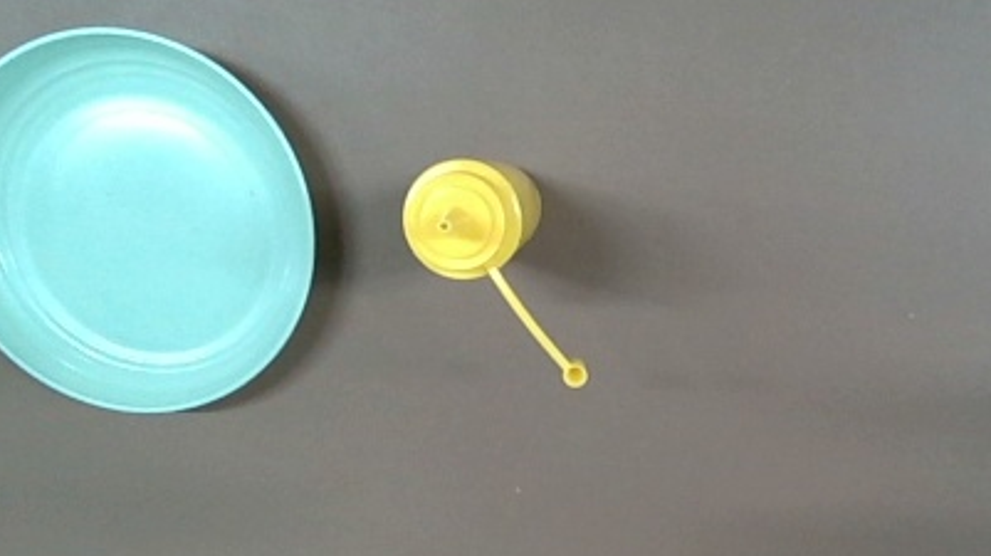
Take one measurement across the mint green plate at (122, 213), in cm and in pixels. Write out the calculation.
True size ≈ 19.8 cm
Edges: (123, 30), (123, 408)
Apparent size = 408 - 30 = 378 px
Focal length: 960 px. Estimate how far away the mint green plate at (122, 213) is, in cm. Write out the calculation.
Depth = focal length * true size / apparent size = 960 * 19.8 / 378 = 50.3 cm
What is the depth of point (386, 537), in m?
0.564
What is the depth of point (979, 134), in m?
0.504
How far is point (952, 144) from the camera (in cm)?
50.5
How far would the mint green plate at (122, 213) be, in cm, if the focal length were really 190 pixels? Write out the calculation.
Depth = focal length * true size / apparent size = 190 * 19.8 / 378 = 10.0 cm
